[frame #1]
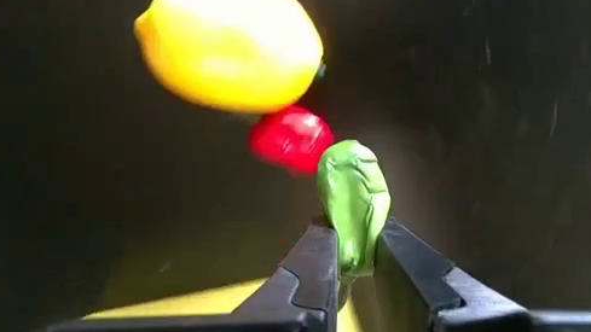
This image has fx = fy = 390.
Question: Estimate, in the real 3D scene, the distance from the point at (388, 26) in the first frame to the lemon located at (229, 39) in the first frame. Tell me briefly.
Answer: That's roughly 72 mm.

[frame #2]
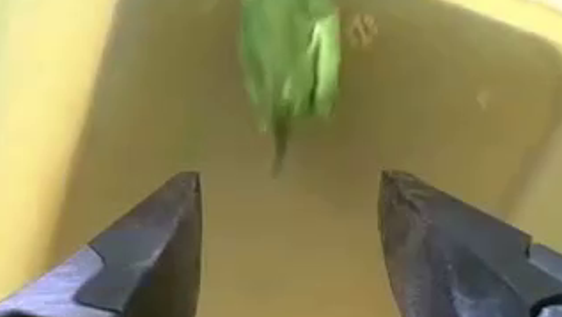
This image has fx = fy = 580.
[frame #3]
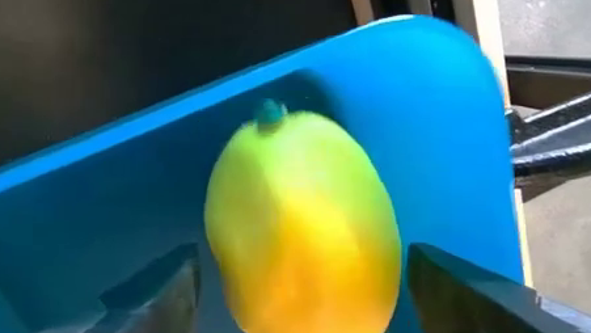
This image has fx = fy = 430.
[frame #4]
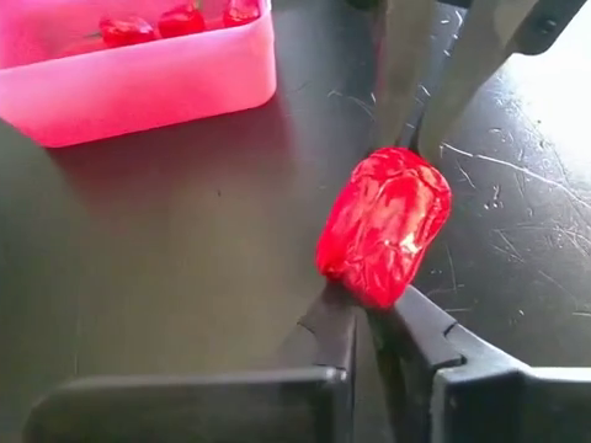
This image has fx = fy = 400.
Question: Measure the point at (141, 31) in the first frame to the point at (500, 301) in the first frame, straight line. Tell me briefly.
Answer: Roughly 148 mm in a straight line.

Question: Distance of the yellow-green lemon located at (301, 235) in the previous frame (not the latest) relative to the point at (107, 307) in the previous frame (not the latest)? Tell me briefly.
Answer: Best guess: 41 mm.

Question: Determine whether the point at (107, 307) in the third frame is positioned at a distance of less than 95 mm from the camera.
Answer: Yes.

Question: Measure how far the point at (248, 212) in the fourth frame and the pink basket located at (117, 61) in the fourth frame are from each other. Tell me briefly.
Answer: The distance is about 104 mm.

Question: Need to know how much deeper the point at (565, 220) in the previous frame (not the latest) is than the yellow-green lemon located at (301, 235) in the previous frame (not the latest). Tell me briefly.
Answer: 1272 mm, approximately.

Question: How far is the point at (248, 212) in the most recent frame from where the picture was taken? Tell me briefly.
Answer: I'd say 237 mm.

